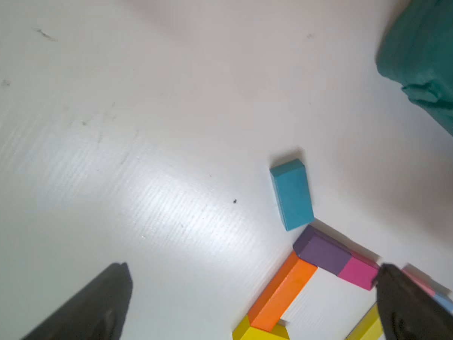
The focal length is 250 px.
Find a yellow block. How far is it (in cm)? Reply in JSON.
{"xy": [252, 339], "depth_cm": 27.2}
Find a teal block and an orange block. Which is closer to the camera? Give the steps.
Teal block: pixel (289, 173), depth ≈ 21.9 cm
Orange block: pixel (282, 290), depth ≈ 26.2 cm
Comparison: 21.9 < 26.2
Closer to the camera: teal block
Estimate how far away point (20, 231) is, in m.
0.193
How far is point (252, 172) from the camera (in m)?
0.225
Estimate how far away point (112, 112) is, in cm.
18.2
